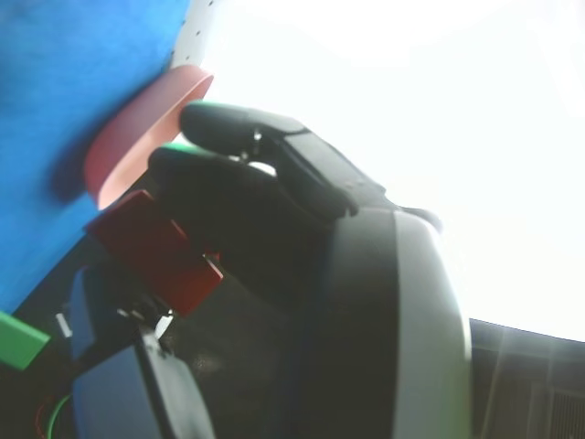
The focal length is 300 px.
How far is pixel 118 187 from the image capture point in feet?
0.91
